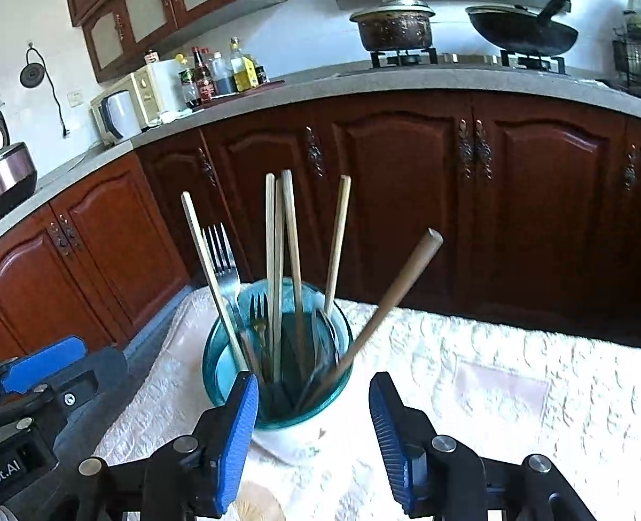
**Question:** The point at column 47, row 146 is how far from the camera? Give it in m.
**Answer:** 1.140 meters.

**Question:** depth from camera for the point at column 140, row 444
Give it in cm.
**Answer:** 30.3 centimeters.

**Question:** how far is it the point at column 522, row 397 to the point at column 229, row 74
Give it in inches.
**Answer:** 54.5 inches.

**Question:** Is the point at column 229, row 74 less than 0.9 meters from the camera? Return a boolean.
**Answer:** False

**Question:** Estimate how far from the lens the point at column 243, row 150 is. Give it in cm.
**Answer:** 96.2 centimeters.

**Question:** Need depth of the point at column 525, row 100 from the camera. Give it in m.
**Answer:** 0.572 meters.

